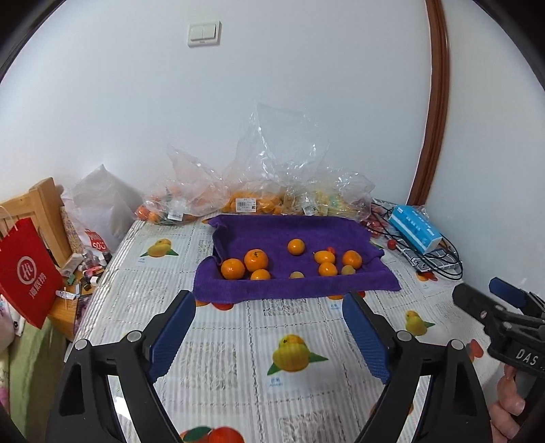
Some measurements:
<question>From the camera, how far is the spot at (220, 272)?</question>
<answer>Depth: 0.352 m.</answer>
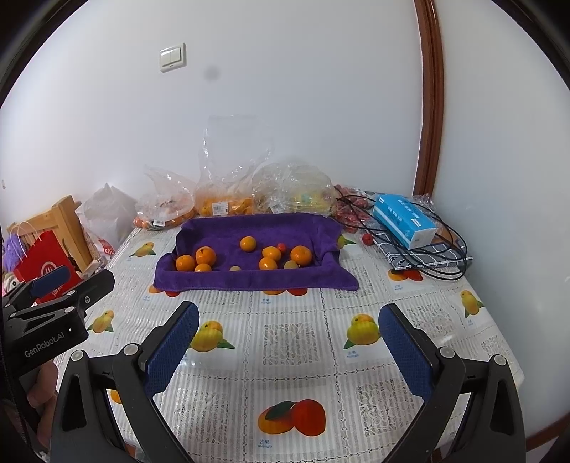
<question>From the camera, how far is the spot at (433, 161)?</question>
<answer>Depth: 0.572 m.</answer>
